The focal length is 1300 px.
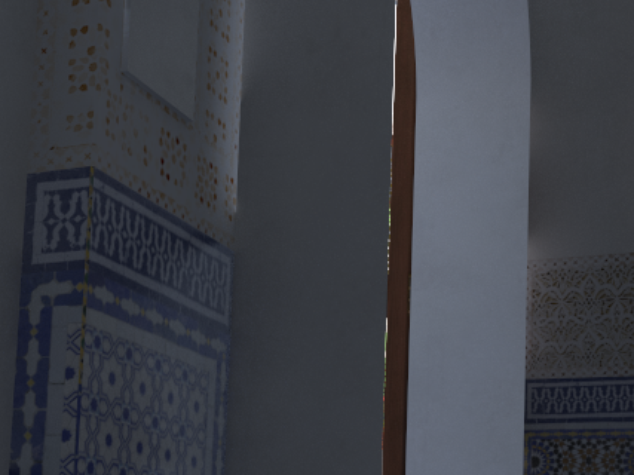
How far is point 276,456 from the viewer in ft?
4.55

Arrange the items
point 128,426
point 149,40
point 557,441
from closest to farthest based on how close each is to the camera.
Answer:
point 128,426 → point 149,40 → point 557,441

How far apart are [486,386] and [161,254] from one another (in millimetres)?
826

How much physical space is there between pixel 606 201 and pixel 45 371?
6.24 ft

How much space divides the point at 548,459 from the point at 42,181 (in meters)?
1.77

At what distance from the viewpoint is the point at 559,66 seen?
9.76 ft

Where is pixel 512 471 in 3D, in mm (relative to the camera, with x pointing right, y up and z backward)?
(292, -347, -1942)

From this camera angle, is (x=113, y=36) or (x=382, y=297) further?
(x=382, y=297)

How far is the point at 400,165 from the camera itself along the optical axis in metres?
2.42

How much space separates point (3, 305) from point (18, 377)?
0.22 ft

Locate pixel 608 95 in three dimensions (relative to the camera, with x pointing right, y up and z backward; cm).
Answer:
(61, 29, -292)

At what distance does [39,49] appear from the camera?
1.26 m

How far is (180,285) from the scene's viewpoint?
1.34m

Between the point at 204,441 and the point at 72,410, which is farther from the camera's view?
the point at 204,441

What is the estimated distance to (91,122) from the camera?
47.7 inches

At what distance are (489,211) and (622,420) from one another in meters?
0.85

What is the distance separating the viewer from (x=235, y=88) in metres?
1.51

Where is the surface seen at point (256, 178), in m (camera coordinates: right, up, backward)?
(-0.07, 0.06, -1.49)

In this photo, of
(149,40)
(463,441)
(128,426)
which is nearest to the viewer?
(128,426)

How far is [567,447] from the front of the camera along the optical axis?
2.73m

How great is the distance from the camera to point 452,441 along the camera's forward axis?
6.52 feet

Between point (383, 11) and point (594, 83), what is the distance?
1541 mm
